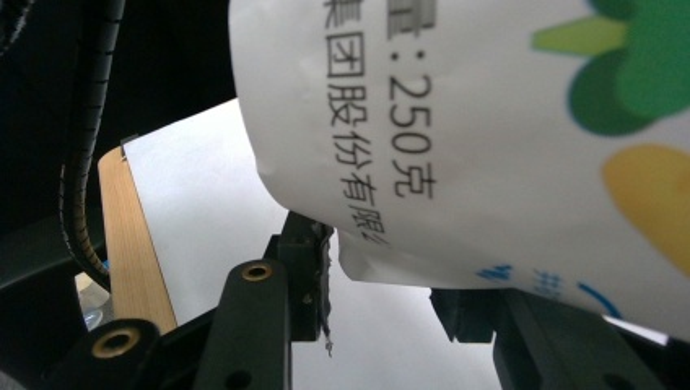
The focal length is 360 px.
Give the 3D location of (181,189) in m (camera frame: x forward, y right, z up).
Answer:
(0.290, -0.134, 0.004)

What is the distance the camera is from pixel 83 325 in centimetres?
35.8

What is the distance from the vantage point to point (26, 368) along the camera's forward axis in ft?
1.113

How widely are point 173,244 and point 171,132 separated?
0.569ft

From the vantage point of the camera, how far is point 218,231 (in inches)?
9.59

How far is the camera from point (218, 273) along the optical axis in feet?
0.704

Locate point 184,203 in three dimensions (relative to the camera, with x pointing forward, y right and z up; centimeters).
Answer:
(27.4, -12.4, -0.7)

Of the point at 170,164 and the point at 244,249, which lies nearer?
the point at 244,249

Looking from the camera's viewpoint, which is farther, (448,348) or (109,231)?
(109,231)

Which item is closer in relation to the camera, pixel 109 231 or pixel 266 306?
pixel 266 306

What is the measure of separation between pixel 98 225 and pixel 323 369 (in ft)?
0.841

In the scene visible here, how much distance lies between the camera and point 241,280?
6.9cm

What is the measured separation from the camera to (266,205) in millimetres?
255

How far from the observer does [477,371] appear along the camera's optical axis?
5.85 inches

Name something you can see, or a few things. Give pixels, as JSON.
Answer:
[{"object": "printed pouch", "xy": [489, 122]}]

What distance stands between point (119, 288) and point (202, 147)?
14.9 centimetres

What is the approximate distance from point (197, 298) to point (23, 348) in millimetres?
261

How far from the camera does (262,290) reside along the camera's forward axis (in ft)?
0.218
